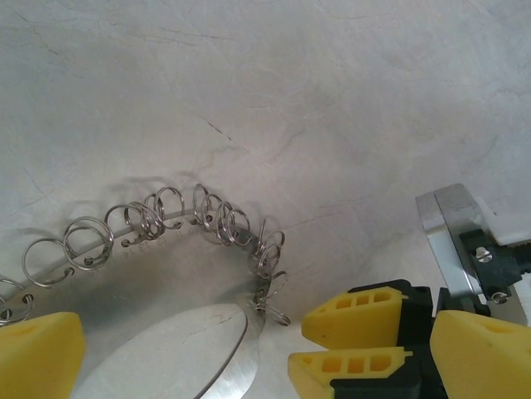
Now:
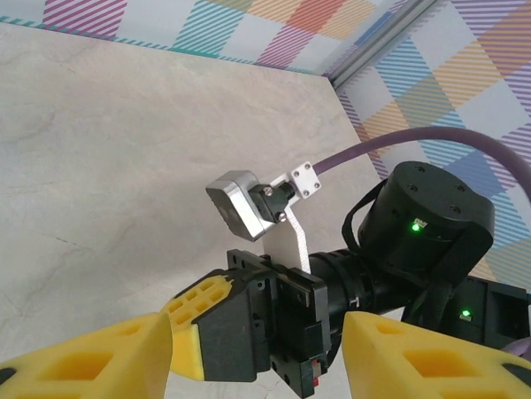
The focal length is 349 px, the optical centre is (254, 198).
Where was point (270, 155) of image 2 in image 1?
[471, 80]
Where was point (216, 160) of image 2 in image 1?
[411, 66]
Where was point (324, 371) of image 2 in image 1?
moved
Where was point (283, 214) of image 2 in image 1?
moved
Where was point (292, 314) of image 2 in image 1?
moved
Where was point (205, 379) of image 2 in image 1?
moved
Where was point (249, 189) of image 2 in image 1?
moved
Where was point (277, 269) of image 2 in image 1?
moved
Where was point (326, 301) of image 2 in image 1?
moved
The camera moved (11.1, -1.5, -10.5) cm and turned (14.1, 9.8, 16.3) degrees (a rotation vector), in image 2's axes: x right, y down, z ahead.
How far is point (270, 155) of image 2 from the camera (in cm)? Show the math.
In image 1: (471, 80)
Lens distortion: small
With the camera's turn undone = (471, 80) rotated by (-14.1, -9.8, -16.3) degrees = (362, 134)
Shift in x = 362 - 270 = 92 px
Pixels from centre = 362 - 254 = 108 px
Depth = (focal length * move right - pixels from centre * move ahead) / shift = (349 * 11.1 - 108 * (-10.5)) / 92 = (3873.9 - (-1134)) / 92 = 5007.9 / 92 = 54.4 cm
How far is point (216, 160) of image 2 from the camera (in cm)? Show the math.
In image 1: (411, 66)
Lens distortion: small
With the camera's turn undone = (411, 66) rotated by (-14.1, -9.8, -16.3) degrees = (310, 135)
Shift in x = 310 - 216 = 94 px
Pixels from centre = 310 - 254 = 56 px
Depth = (focal length * move right - pixels from centre * move ahead) / shift = (349 * 11.1 - 56 * (-10.5)) / 94 = (3873.9 - (-588)) / 94 = 4461.9 / 94 = 47.5 cm
